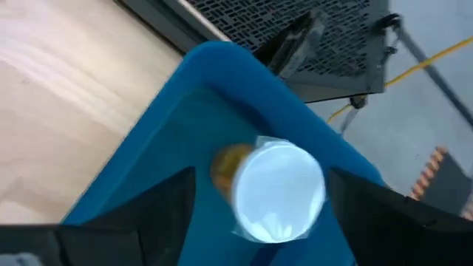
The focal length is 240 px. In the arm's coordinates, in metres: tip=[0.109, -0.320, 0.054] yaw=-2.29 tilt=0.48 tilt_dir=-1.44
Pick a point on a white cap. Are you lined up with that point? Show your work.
White cap: at (270, 188)
Going straight down, the gripper lands at: (260, 175)
Offset right in the picture ≈ 0.003 m
Offset up in the picture ≈ -0.004 m
Picture right, in the arm's axes = (cos(yaw), sin(yaw)) = (cos(-2.29), sin(-2.29)) = (-0.659, -0.752)
Picture up, in the arm's axes = (-sin(yaw), cos(yaw)) = (0.752, -0.659)
Move = offset right × picture right + offset up × picture up = 0.003 × (-0.659, -0.752) + (-0.004) × (0.752, -0.659) = (-0.005, 0.000) m
New position = tip + move = (0.109, -0.320) + (-0.005, 0.000) = (0.104, -0.320) m
Length of the move = √((-0.005)² + 0.000²) = 0.005 m
Lined up (within 0.02 m)? 0.005 < 0.02, so yes
